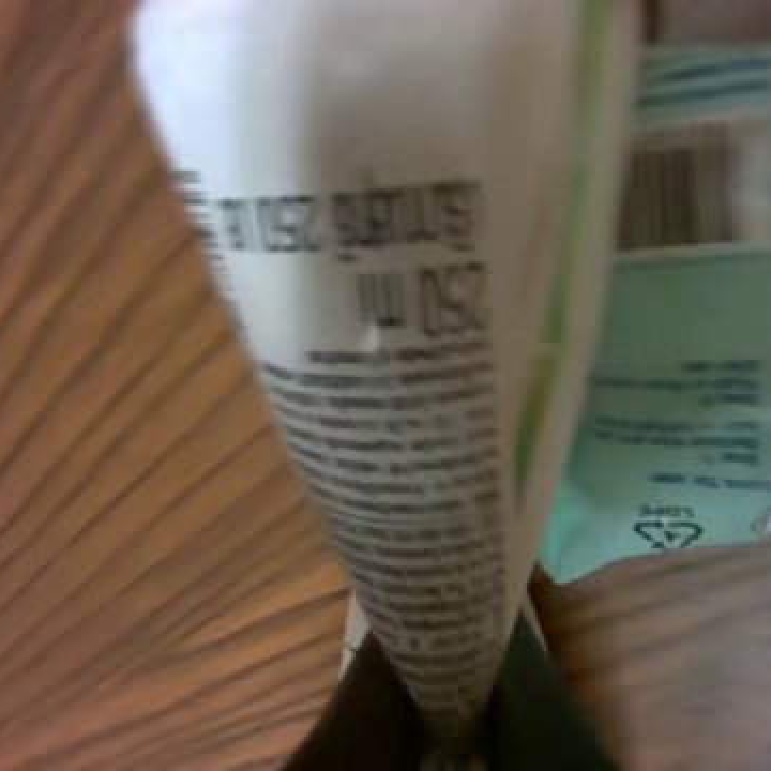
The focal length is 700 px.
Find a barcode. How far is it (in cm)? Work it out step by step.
Position in the image: (684, 202)
Edges: (687, 125), (687, 245)
Span in pixels = 245 − 125 = 120 px
Real span ≈ 1.6 cm
Distance from the camera = focal length × real span / span in pixels = 700 × 1.6 / 120 = 9.3 cm
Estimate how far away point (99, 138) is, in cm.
12.5
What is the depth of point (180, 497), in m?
0.148
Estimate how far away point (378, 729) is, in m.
0.061
